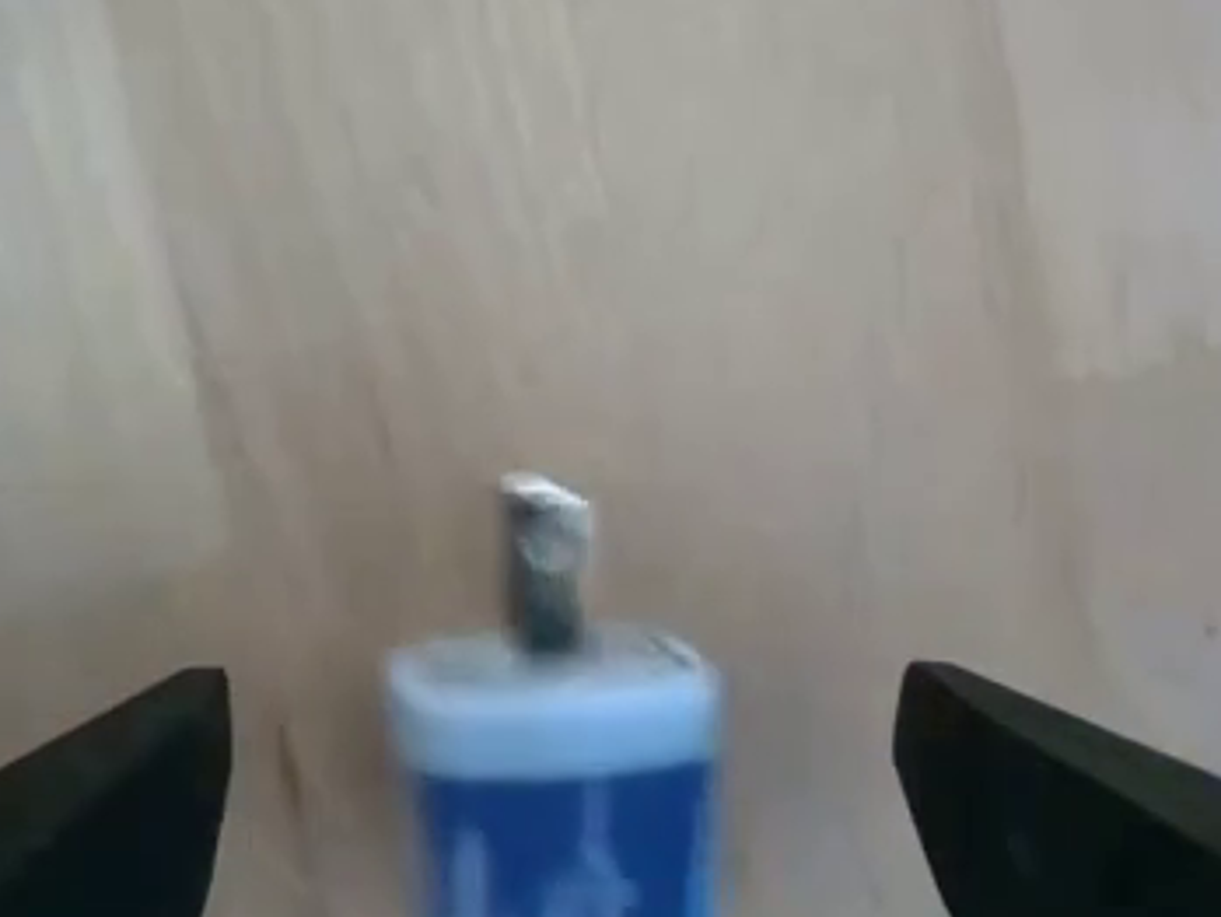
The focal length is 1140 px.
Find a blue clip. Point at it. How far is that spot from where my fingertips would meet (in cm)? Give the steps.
Where the fingertips would meet: at (580, 719), depth ≈ 10.9 cm
Blue clip: at (551, 841), depth ≈ 10.1 cm
Ahead = object depth − fingertip depth = 10.1 − 10.9 = -0.8 cm
Right of the fingertips ≈ -0.3 cm
Down from the fingertips ≈ 1.0 cm
Total distance = √(ahead² + right² + down²) = √((-0.8)² + (-0.3)² + 1.0²) = 1.3 cm
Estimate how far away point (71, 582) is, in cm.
11.8
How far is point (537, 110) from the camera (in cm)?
11.9
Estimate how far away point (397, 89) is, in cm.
11.7
